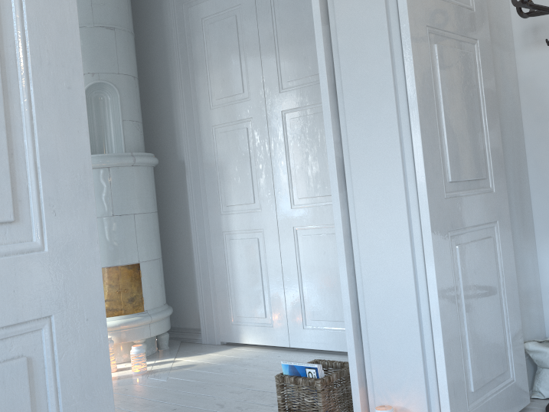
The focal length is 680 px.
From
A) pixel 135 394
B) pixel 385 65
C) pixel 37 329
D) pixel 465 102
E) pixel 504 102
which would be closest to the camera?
pixel 37 329

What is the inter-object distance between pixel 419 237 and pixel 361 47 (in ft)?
2.29

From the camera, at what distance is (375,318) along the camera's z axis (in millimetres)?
2429

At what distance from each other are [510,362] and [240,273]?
218 cm

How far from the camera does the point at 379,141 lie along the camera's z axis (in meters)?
2.36

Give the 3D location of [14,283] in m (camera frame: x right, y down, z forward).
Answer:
(-0.43, 0.13, 1.14)

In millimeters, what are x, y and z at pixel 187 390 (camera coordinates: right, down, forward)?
(-456, 962, 3589)

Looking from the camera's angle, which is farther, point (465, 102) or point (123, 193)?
point (123, 193)

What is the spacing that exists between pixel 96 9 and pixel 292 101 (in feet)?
4.75

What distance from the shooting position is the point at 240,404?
3.22m

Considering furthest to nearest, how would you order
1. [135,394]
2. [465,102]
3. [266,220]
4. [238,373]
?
[266,220], [238,373], [135,394], [465,102]

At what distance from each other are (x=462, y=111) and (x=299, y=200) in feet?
5.79

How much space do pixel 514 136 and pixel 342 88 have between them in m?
1.06

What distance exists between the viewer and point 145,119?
5.13 meters

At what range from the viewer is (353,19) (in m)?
2.40

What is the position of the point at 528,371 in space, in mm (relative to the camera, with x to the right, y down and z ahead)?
(1094, 709, 2932)

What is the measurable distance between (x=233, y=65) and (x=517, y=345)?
8.45 ft

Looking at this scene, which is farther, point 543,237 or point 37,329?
point 543,237

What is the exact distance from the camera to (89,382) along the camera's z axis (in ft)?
4.11

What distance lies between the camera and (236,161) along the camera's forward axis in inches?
175

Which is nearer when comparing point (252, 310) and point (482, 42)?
point (482, 42)

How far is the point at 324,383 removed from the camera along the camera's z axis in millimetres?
2525

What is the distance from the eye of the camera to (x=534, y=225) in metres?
3.16
